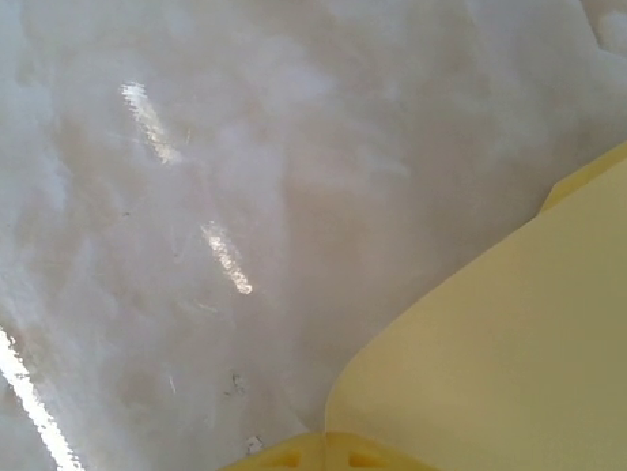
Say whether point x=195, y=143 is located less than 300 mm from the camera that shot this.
yep
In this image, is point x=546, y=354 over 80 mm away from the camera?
yep
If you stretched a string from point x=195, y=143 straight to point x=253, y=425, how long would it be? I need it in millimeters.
73 mm
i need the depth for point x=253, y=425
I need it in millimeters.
130 mm
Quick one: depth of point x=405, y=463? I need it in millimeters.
76 mm
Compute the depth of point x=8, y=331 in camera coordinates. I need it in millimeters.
127 mm
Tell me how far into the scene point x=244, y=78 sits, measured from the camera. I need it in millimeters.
145 mm
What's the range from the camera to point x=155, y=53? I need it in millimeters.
143 mm
